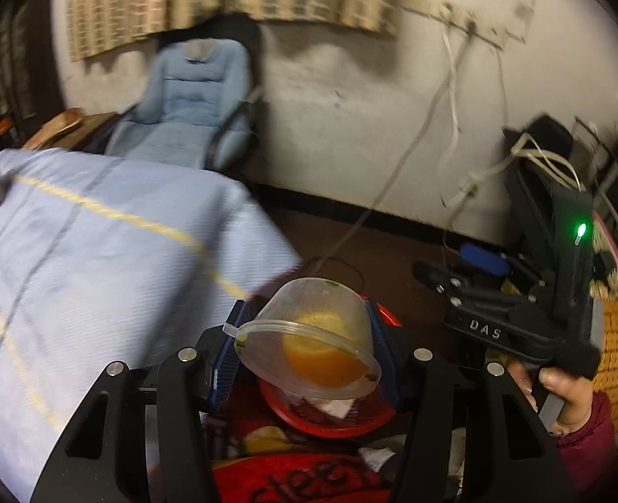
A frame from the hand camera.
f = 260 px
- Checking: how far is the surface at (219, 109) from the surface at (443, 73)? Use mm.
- Estimated: 751 mm.
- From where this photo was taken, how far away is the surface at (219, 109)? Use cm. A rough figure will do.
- Close to 73 cm.
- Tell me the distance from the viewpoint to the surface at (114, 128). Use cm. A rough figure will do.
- Estimated at 70 cm.
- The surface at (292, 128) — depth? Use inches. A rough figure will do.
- Maybe 35 in.
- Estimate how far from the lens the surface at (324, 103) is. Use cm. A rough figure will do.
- It's about 79 cm away.
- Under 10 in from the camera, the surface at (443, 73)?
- nope
